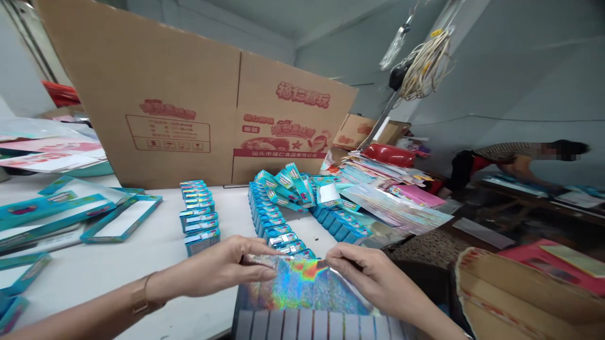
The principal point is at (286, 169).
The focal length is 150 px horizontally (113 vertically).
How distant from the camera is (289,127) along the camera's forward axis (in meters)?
0.697

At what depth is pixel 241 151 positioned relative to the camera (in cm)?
69.6

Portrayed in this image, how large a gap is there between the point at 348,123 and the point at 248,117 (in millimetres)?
769

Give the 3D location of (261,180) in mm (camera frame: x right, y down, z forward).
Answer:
(-94, 56, 551)

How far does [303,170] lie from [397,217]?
56.1cm

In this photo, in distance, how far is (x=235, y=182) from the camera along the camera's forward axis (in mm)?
793

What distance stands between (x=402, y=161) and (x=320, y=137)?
0.459 metres

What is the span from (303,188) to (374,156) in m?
0.526

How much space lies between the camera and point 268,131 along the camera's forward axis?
672 millimetres

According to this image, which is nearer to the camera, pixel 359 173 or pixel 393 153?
pixel 393 153

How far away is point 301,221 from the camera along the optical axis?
61.7cm

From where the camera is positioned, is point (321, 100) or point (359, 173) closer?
point (321, 100)

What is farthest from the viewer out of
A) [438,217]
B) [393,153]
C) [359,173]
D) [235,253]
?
[359,173]

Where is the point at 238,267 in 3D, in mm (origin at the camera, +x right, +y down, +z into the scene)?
(-58, 160, 181)

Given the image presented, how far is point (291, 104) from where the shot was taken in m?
0.628

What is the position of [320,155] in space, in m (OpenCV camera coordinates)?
(0.211, -0.114, 0.905)

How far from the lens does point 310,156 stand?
87.3cm

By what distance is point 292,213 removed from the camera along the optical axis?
2.129 ft

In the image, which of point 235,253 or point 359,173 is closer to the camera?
point 235,253

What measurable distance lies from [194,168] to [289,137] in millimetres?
513

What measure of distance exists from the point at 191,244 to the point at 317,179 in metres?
0.709

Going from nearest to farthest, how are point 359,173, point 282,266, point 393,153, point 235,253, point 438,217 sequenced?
1. point 235,253
2. point 282,266
3. point 438,217
4. point 393,153
5. point 359,173

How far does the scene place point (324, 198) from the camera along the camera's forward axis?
0.664 m
